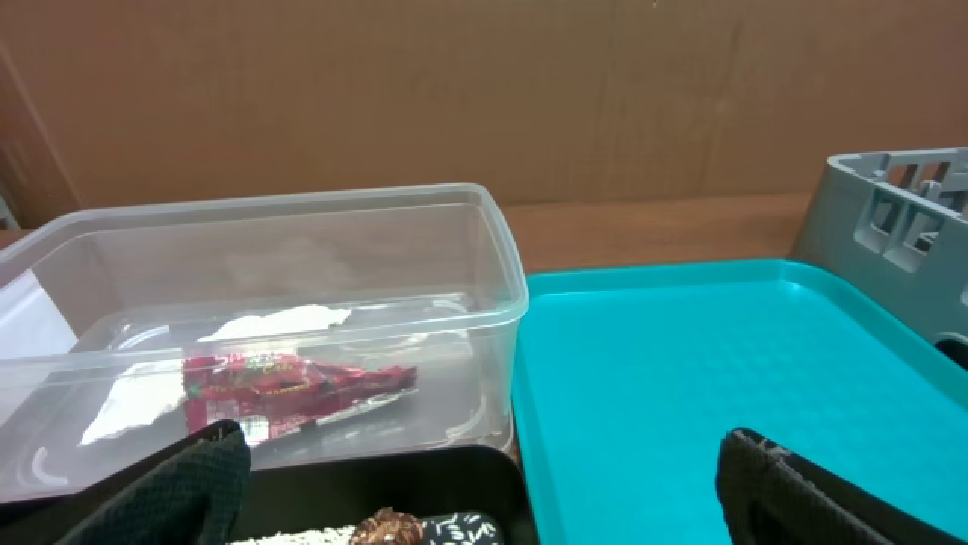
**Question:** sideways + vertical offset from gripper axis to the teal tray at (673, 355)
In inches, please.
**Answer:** 5.5 inches right and 5.5 inches down

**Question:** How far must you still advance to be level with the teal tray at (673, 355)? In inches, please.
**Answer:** About 8.9 inches

